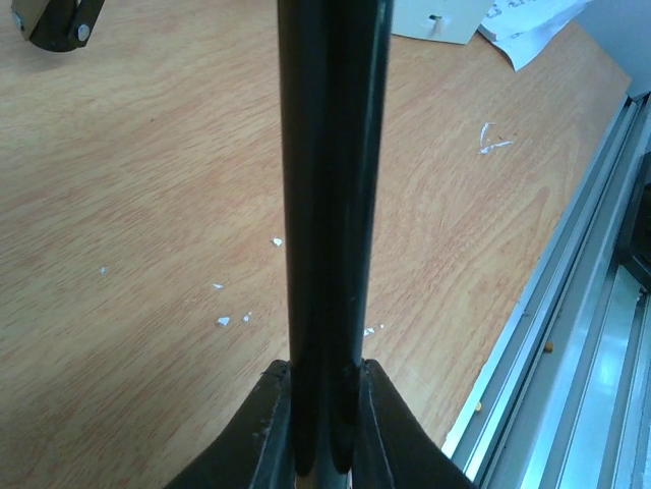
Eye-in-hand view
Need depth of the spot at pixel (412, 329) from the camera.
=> That's 18.8 centimeters.
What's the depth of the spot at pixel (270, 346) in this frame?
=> About 15.5 centimeters from the camera.
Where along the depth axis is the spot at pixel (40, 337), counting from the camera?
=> The depth is 12.4 centimeters.
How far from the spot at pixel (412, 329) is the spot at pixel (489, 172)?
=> Looks like 14.4 centimeters.
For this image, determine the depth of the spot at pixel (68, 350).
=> Approximately 12.6 centimeters.
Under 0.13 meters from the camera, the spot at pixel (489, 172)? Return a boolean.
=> false
